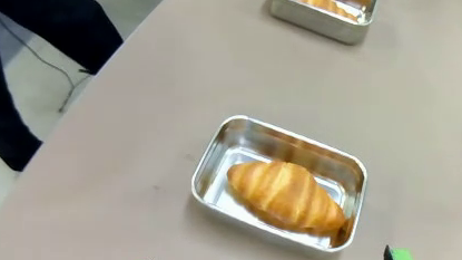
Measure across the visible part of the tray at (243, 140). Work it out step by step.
Real span ~ 12.5 cm
Edge pixels: (262, 235), (300, 135)
Span in pixels = sqrt((300 - 262)**2 + (235 - 135)**2) = 107 px
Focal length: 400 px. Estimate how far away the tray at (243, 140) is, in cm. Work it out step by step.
Distance = focal length * real span / span in pixels = 400 * 12.5 / 107 = 46.7 cm
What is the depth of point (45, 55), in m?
1.702
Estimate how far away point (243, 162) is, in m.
0.512
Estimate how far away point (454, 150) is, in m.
0.580
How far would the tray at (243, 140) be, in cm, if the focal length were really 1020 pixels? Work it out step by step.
Distance = focal length * real span / span in pixels = 1020 * 12.5 / 107 = 119.2 cm
